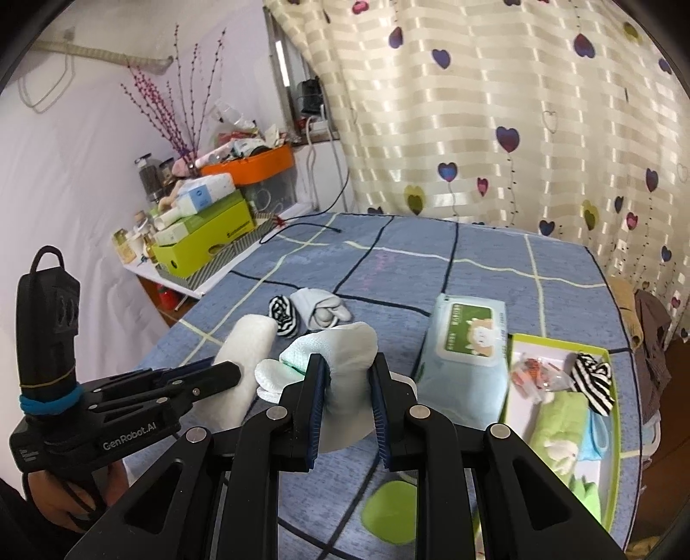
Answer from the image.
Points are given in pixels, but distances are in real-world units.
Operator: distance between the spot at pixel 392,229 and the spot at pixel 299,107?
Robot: 50.8 centimeters
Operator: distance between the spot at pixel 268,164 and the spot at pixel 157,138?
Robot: 70.1 centimeters
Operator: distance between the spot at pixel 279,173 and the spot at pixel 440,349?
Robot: 74.5 centimeters
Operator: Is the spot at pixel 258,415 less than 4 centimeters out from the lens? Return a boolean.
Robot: false
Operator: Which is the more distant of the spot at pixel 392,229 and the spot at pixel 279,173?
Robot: the spot at pixel 279,173
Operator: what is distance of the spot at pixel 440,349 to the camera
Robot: 23.4 centimeters
